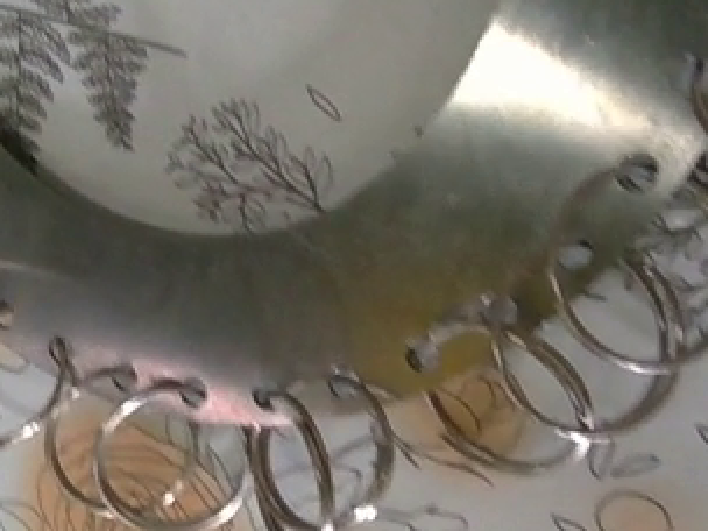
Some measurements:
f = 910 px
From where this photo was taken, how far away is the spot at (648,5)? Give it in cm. 10.6 cm
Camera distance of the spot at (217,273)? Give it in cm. 12.6 cm
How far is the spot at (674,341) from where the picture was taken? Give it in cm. 11.4 cm
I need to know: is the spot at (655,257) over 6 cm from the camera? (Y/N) Y
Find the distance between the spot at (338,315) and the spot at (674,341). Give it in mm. 41 mm
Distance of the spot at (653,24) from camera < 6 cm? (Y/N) N
